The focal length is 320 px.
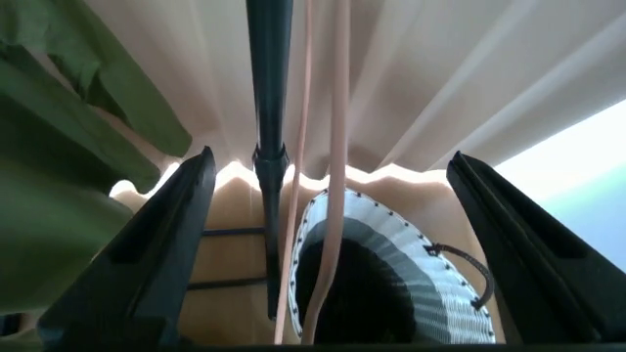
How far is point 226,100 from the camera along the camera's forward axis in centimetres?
68.3

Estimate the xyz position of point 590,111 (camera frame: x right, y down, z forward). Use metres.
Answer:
(0.657, -0.158, 0.738)

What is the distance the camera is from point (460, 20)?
1.673 ft

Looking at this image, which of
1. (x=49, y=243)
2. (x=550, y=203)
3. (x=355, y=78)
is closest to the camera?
(x=49, y=243)

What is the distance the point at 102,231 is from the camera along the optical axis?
1.767ft

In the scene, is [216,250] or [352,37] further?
[216,250]

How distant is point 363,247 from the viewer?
0.955 metres

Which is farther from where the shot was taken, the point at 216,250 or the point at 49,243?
the point at 216,250

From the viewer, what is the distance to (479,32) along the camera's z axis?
54.3 centimetres

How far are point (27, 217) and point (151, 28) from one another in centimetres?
31.0

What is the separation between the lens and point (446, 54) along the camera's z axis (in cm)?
59.5

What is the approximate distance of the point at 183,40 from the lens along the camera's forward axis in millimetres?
502

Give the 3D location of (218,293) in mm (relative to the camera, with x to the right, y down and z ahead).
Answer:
(-281, 349, 961)

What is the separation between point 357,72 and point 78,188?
51.5 centimetres

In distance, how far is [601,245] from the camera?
29.97 inches

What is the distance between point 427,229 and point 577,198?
46.0cm

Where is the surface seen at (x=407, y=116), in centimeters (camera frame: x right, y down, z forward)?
(24.9, -16.0, 82.2)

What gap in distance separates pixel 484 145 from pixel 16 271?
3.627 ft

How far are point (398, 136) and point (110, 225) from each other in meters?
0.743

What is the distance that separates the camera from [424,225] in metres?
1.173

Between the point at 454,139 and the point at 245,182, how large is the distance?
672 millimetres

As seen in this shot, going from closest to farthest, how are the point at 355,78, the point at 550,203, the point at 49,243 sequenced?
1. the point at 49,243
2. the point at 355,78
3. the point at 550,203
